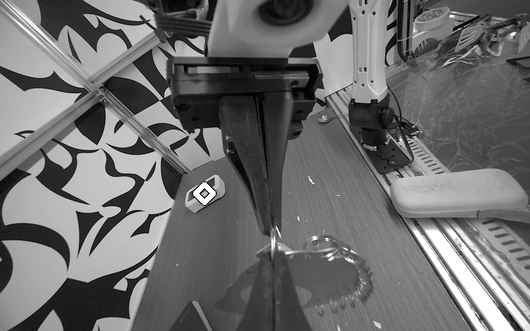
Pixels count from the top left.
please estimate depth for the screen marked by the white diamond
0.631 m
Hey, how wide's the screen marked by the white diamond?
0.082 m
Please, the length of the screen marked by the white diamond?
0.149 m
